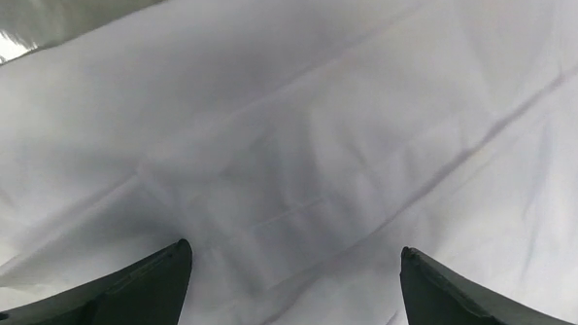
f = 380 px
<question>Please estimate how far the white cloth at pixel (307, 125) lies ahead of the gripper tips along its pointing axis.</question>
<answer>0.04 meters</answer>
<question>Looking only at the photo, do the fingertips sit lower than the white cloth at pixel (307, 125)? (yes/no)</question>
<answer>Yes</answer>
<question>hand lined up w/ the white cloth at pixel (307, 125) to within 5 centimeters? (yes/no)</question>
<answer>Yes</answer>
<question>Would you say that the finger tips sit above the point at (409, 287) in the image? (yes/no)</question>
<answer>Yes</answer>
